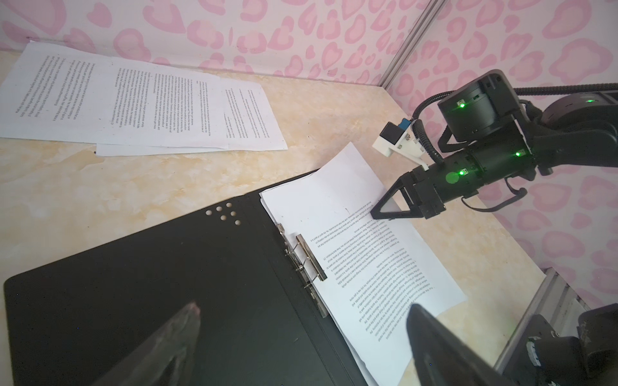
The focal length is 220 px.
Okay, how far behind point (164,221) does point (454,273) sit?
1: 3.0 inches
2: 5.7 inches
2: 5.7 inches

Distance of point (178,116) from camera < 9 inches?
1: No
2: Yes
1: No

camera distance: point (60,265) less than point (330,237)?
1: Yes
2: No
1: Yes

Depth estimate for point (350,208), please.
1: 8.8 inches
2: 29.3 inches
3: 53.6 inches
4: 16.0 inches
4: 16.0 inches

